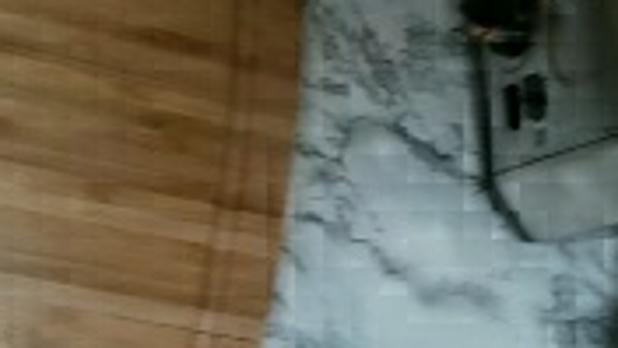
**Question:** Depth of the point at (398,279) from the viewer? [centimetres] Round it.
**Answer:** 42 centimetres

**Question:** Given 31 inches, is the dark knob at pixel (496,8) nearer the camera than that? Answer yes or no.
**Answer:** Yes

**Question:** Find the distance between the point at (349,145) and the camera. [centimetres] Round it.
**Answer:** 42 centimetres

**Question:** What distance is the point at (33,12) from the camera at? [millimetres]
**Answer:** 371 millimetres

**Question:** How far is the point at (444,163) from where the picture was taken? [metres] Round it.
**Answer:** 0.43 metres

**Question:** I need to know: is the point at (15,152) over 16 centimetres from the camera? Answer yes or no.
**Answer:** Yes

